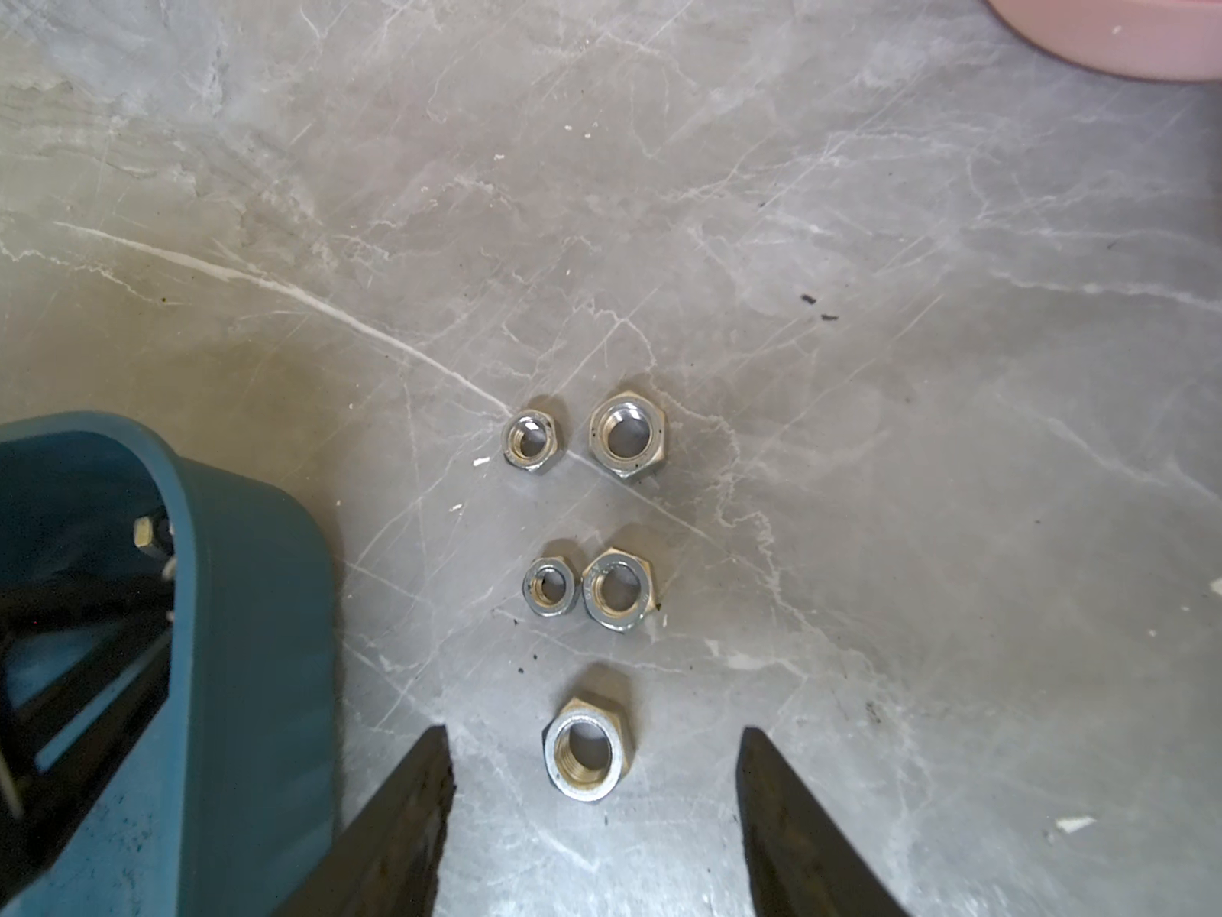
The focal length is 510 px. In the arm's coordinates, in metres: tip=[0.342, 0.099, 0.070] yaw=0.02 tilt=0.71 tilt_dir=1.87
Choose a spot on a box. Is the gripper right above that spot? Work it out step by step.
Box: pixel (248, 594)
Going straight down, the gripper lands at: (637, 687)
Error right in the picture: about -0.098 m
Error up in the picture: about 0.025 m
Picture right, in the arm's axes = (cos(yaw), sin(yaw)) = (cos(0.02), sin(0.02)) = (1.000, 0.020)
Picture up, in the arm's axes = (-sin(yaw), cos(yaw)) = (-0.020, 1.000)
Move = error right * picture right + error up * picture up = -0.098 * (1.000, 0.020) + 0.025 * (-0.020, 1.000) = (-0.099, 0.023) m
New position = tip + move = (0.342, 0.099) + (-0.099, 0.023) = (0.243, 0.122) m
Length of the move = sqrt((-0.099)^2 + 0.023^2) = 0.102 m
Lined up (within 0.02 m)? 0.102 >= 0.02, so no
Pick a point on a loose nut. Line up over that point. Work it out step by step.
Loose nut: pixel (586, 753)
Going straight down, the gripper lands at: (637, 687)
Error right in the picture: about -0.015 m
Error up in the picture: about -0.018 m
Picture right, in the arm's axes = (cos(yaw), sin(yaw)) = (cos(0.02), sin(0.02)) = (1.000, 0.020)
Picture up, in the arm's axes = (-sin(yaw), cos(yaw)) = (-0.020, 1.000)
Move = error right * picture right + error up * picture up = -0.015 * (1.000, 0.020) + (-0.018) * (-0.020, 1.000) = (-0.015, -0.018) m
New position = tip + move = (0.342, 0.099) + (-0.015, -0.018) = (0.327, 0.081) m
Length of the move = sqrt((-0.015)^2 + (-0.018)^2) = 0.023 m
Lined up to begin with (within 0.02 m)? 0.023 >= 0.02, so no
